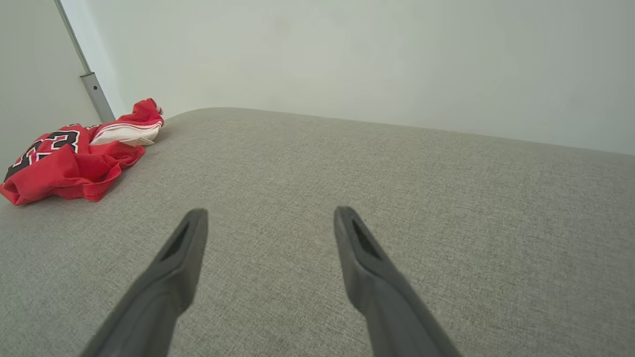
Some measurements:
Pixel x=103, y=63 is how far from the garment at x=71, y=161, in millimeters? Close to 812 mm.
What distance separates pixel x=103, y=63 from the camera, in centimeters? Estimated at 91.2 cm.
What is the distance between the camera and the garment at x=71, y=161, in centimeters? Close to 30.0 cm.
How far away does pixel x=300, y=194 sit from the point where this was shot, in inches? I'd say 10.7 in.
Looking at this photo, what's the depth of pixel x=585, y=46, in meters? I'd estimate 0.402 m.
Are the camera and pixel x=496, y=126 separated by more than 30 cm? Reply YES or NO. YES
